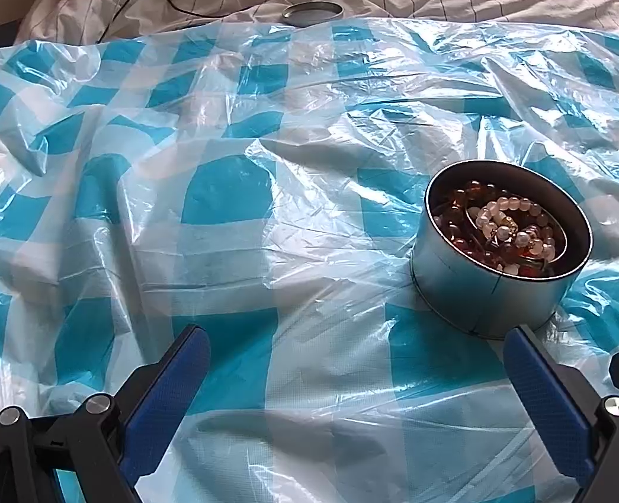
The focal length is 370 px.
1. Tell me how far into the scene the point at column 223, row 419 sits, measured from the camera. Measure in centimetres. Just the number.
15.8
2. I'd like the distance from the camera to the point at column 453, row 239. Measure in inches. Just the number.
7.2
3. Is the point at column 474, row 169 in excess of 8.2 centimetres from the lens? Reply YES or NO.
YES
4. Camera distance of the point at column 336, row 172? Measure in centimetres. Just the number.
24.2
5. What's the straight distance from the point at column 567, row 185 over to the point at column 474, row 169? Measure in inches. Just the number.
3.6
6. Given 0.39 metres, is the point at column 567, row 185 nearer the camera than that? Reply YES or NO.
YES
